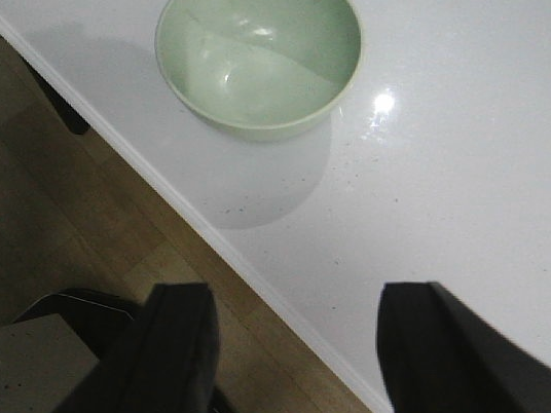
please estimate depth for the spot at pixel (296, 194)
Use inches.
13.8 in

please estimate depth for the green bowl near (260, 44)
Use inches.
14.8 in

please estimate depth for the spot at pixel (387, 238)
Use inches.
13.4 in

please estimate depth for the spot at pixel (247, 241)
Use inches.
13.4 in

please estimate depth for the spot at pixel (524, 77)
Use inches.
15.2 in

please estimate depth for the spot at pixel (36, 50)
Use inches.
15.3 in

